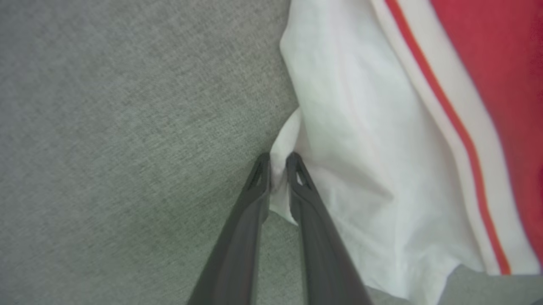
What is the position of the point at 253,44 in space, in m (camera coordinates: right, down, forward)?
(-0.007, -0.036, 0.075)

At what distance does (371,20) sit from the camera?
0.079 m

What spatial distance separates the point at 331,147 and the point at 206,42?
0.203 feet

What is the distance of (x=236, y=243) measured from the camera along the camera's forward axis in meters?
0.060

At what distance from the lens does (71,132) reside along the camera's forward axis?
0.272 feet

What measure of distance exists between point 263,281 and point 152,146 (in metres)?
0.087

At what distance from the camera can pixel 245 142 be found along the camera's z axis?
3.33 inches

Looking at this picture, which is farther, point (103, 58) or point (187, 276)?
point (187, 276)

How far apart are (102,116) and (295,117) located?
78mm

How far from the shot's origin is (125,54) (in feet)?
0.247

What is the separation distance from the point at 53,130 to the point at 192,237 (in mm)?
75

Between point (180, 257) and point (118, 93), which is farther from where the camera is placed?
point (180, 257)

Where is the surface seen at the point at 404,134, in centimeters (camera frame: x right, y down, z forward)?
(6.0, -0.5, 9.3)

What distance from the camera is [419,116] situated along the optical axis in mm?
90

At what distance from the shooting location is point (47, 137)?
0.083 meters

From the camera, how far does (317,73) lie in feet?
0.249

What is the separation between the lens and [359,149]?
0.083 meters

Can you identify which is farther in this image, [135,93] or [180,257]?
[180,257]

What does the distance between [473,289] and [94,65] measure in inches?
9.30

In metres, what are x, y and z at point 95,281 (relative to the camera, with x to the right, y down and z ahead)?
(-0.096, 0.075, 0.106)

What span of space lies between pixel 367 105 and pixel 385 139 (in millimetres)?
19
